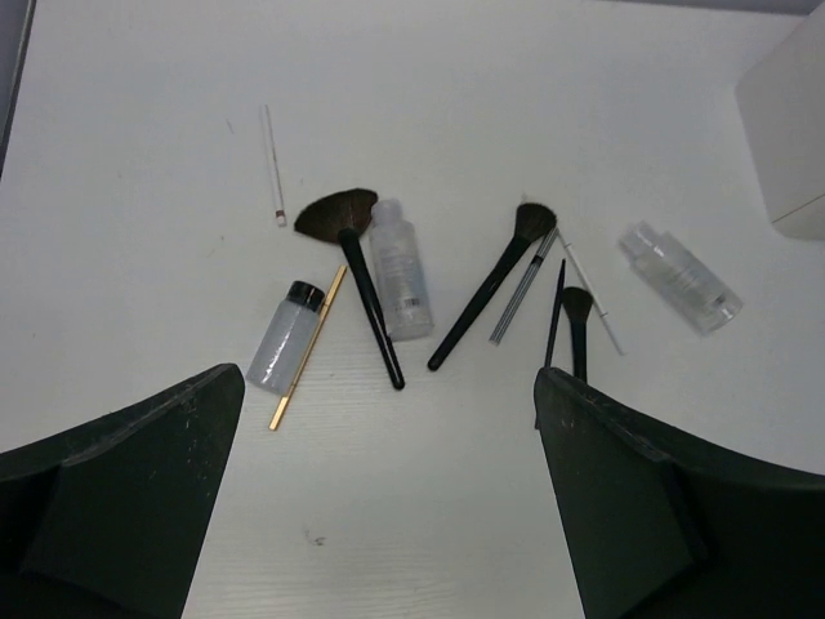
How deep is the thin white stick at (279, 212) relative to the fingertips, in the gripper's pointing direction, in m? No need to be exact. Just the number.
0.28
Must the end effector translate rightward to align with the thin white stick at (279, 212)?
No.
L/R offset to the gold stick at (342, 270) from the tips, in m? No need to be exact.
left 0.05
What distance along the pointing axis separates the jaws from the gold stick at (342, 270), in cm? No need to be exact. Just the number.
23
